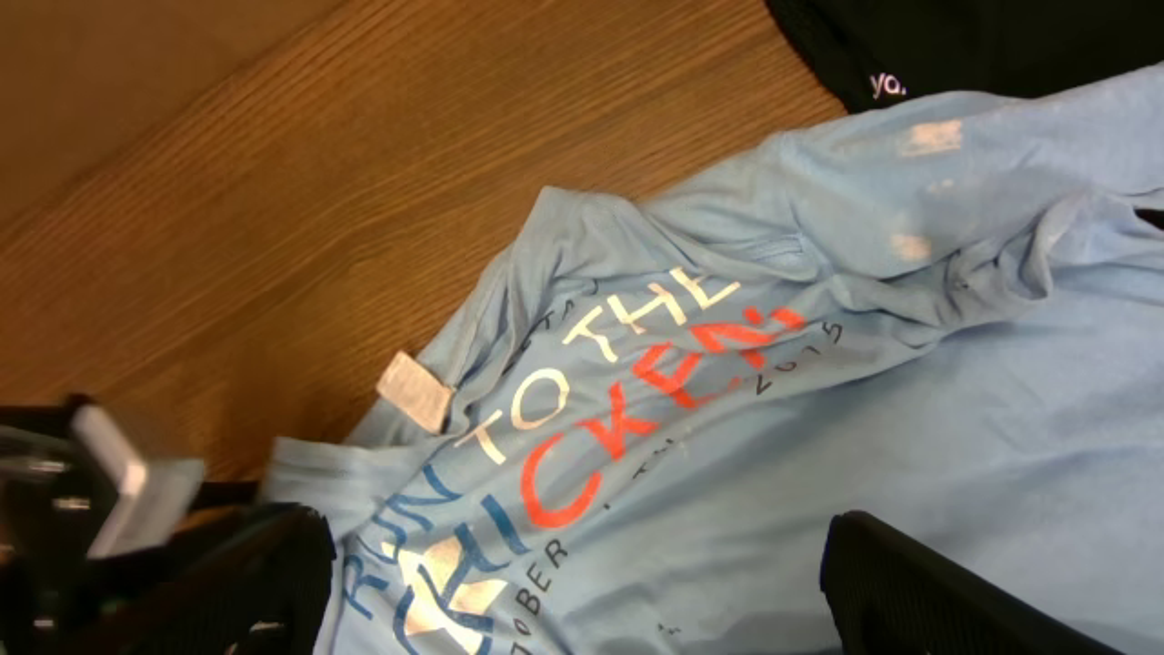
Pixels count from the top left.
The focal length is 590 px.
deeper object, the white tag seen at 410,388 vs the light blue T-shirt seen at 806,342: The white tag.
